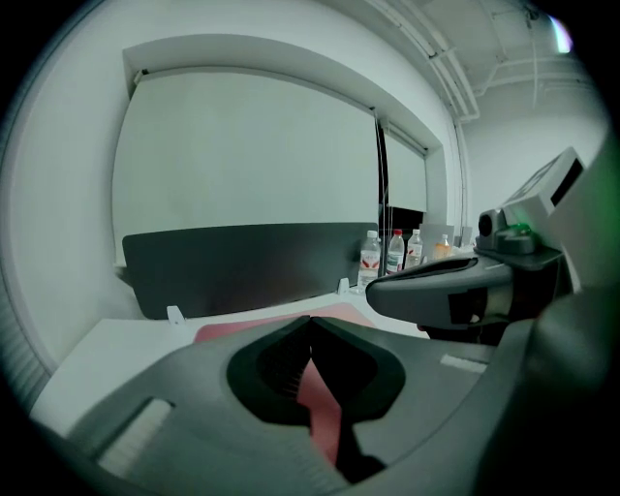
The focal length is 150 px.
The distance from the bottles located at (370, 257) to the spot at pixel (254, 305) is 39.0 centimeters.
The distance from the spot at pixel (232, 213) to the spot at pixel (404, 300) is 54.9 centimeters.
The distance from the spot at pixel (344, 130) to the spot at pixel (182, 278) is 89.9 centimeters.
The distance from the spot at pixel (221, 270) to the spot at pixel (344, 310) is 35.9 centimeters.
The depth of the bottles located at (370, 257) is 45.5 centimeters.
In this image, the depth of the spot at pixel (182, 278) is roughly 29.8 centimeters.
